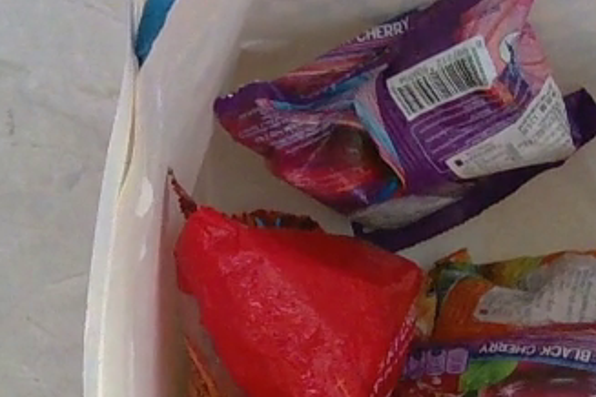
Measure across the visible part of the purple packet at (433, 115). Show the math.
True span: about 10.2 cm
Opposite edges: (291, 183), (545, 63)
Span in the image = sqrt((545 - 291)^2 + (183 - 63)^2) = 281 px
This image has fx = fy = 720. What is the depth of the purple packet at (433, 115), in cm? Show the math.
Depth = focal length * true span / span in the image = 720 * 10.2 / 281 = 26.1 cm
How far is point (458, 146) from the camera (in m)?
0.264
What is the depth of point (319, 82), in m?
0.273
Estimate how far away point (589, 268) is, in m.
0.300
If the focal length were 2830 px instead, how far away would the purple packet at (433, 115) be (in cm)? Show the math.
Depth = focal length * true span / span in the image = 2830 * 10.2 / 281 = 102.7 cm
